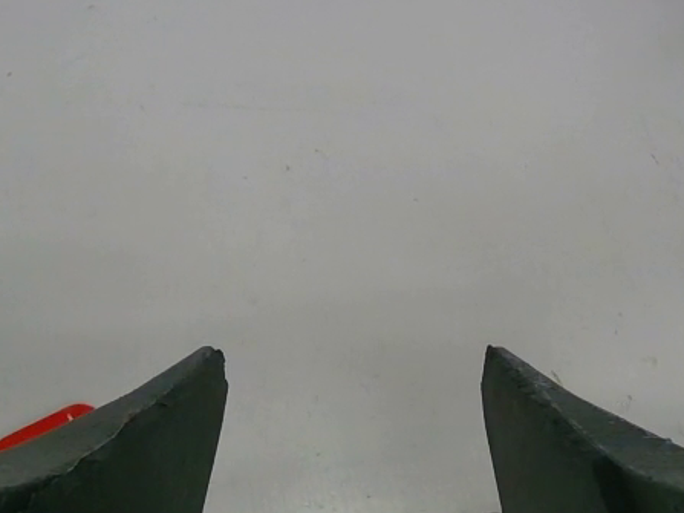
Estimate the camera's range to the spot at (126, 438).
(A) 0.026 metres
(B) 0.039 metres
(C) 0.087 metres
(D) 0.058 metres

(C) 0.087 metres

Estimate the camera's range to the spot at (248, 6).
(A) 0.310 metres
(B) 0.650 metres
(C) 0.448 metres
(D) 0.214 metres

(C) 0.448 metres

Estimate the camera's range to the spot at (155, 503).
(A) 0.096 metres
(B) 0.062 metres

(A) 0.096 metres

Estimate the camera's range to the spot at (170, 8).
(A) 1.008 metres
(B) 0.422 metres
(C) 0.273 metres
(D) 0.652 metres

(B) 0.422 metres

